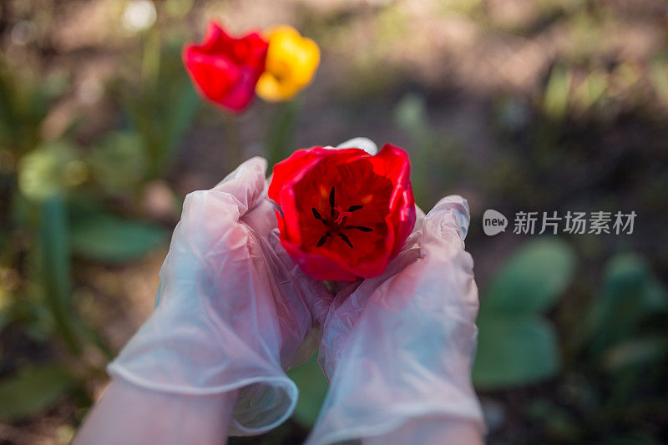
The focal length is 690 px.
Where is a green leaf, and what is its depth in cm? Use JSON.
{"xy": [58, 267], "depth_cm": 54.4}
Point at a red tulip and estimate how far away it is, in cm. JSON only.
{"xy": [344, 209], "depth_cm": 40.1}
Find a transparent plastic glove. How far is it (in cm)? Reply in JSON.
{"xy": [226, 308], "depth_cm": 37.3}
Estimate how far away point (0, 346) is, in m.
0.64
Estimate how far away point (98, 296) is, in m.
0.68
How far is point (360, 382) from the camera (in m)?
0.35
